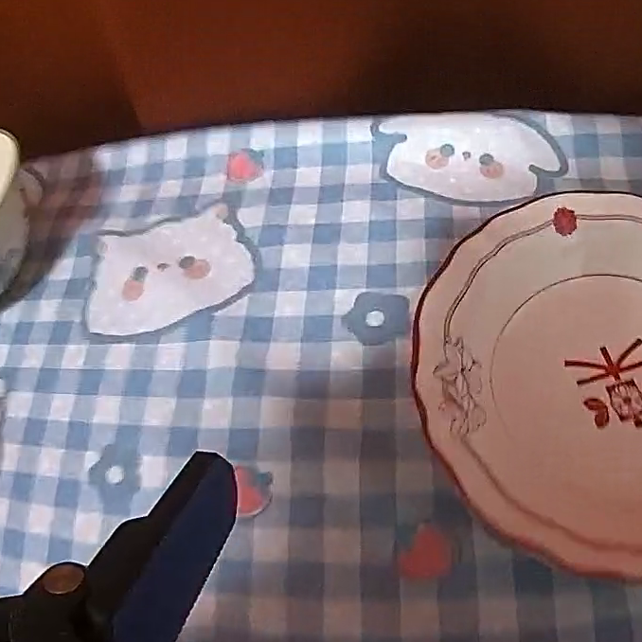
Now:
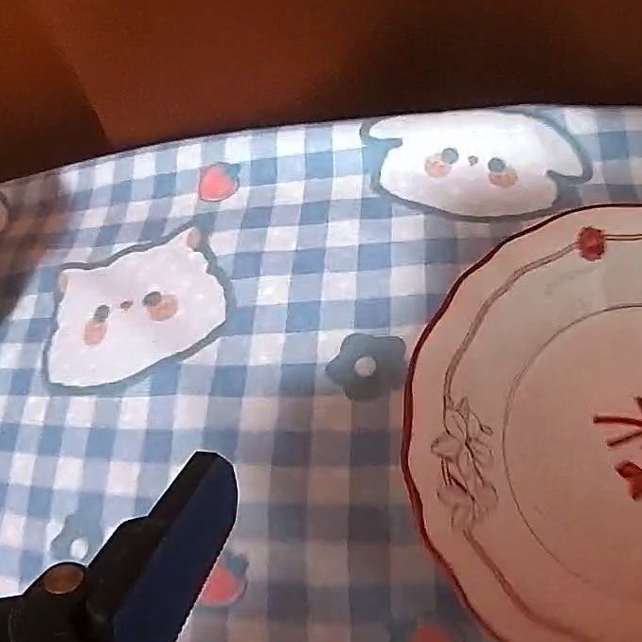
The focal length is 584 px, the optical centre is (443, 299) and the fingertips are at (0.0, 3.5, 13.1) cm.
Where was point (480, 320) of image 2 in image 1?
[472, 278]
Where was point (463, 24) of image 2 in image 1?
[462, 38]
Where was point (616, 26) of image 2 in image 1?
[593, 43]
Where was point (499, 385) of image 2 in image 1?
[487, 330]
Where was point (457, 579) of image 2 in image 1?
[456, 475]
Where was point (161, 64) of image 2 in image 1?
[197, 59]
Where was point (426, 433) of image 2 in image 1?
[430, 361]
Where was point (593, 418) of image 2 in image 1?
[564, 361]
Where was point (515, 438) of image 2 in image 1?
[500, 373]
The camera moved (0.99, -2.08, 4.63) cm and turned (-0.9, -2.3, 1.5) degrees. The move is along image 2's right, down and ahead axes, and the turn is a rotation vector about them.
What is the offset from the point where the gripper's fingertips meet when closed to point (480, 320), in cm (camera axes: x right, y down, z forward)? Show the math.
Same point in image 1: (472, 278)
Lens distortion: small
Corrected for the turn = (472, 278) rotated by (0.9, 2.3, -1.5) degrees = (495, 268)
Shift in y = 268 − 320 = -52 px
Pixels from centre = 268 − 299 = -31 px
Depth = (focal length × move down − pixels from centre × move ahead) ÷ shift = (584 × (-2.08) − (-31) × 4.63) ÷ (-52) = (-1214.72 − (-143.53)) ÷ (-52) = -1071.19 ÷ (-52) = 20.6 cm
Right of the camera = (x − centre x) × depth ÷ focal length = (480 − 443) × 20.6 ÷ 584 = 1.3 cm
Down from the camera = (y − centre y) × depth ÷ focal length = (320 − 299) × 20.6 ÷ 584 = 0.7 cm
Offset = (right, down, depth) − fingertips = (1.3, 0.7, 20.6) − (0.0, 3.5, 13.1) = (1.3, -2.8, 7.5) cm
Would closing now pinch that exact spot? no
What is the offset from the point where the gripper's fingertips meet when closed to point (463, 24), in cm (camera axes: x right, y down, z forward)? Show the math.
Same point in image 1: (462, 38)
Lens distortion: noticeable, but triangulation still works here
Corrected for the turn = (462, 38) rotated by (0.9, 2.3, -1.5) degrees = (479, 26)
Shift in x = 479 − 463 = 16 px
Pixels from centre = 479 − 443 = 36 px
Depth = (focal length × move right − pixels from centre × move ahead) ÷ shift = (584 × 0.99 − 36 × 4.63) ÷ 16 = (578.16 − 166.68) ÷ 16 = 411.48 ÷ 16 = 25.7 cm
Right of the camera ≈ 1.0 cm
Down from the camera ≈ -13.2 cm
Offset = (right, down, depth) − fingertips = (1.0, -13.2, 25.7) − (0.0, 3.5, 13.1) = (1.0, -16.7, 12.6) cm
Would closing now pinch that exact spot? no
